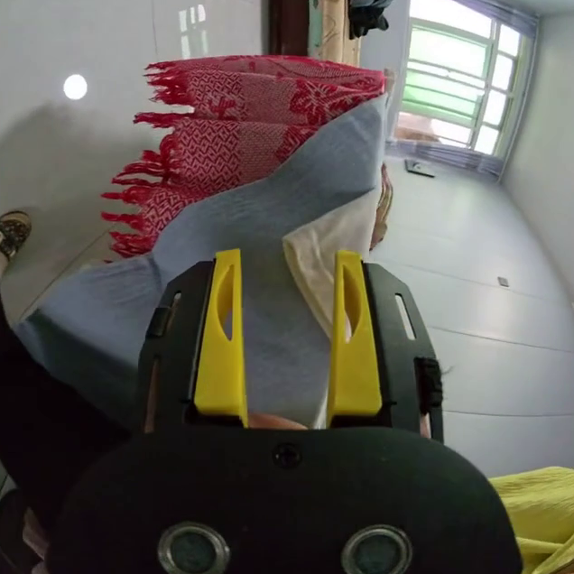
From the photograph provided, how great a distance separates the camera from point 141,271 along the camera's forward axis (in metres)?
0.353

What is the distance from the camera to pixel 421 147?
448.6 centimetres

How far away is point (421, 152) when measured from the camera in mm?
4566

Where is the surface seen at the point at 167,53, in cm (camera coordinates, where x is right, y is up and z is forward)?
(-65.7, 123.3, 90.8)

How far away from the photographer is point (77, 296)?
338 millimetres

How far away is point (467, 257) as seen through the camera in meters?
2.739

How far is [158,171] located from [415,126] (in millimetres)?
5924

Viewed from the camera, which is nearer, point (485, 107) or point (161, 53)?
point (161, 53)

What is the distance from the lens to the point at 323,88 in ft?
1.115

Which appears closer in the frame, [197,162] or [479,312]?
[197,162]

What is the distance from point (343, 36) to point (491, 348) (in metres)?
3.312

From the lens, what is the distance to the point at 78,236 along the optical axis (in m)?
0.874

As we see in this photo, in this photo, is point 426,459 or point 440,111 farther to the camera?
point 440,111

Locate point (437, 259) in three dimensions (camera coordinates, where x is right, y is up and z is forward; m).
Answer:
(1.807, 0.297, 2.739)

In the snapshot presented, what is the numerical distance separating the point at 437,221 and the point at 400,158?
2.413 meters

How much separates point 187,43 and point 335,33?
4.810ft

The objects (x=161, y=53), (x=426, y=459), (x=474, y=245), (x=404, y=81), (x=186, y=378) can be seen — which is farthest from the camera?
(x=404, y=81)

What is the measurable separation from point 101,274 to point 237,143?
0.302 m

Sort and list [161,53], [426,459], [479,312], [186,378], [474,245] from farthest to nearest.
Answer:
1. [474,245]
2. [479,312]
3. [161,53]
4. [186,378]
5. [426,459]

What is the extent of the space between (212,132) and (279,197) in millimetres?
150

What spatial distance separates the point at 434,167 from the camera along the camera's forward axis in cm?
448.5

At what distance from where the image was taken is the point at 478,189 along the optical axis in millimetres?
3902

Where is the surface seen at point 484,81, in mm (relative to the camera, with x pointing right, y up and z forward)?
(3795, 3746, 2881)
